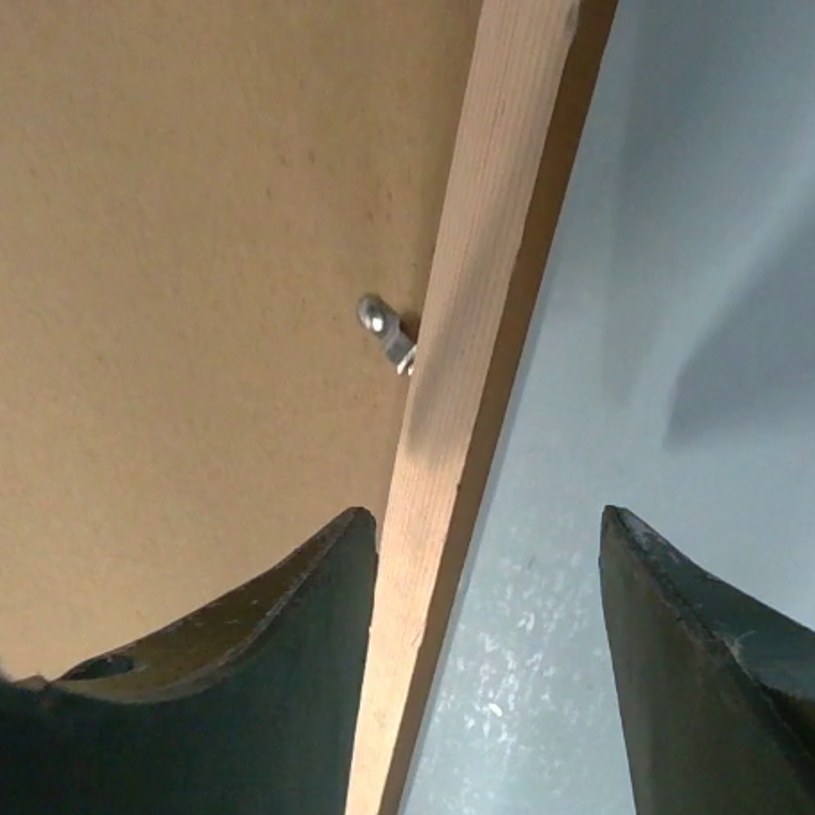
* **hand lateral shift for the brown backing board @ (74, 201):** Left: 4in.
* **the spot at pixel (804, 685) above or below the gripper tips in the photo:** Below.
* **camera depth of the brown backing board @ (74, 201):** 7in.
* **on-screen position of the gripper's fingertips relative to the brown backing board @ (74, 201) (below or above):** Below.
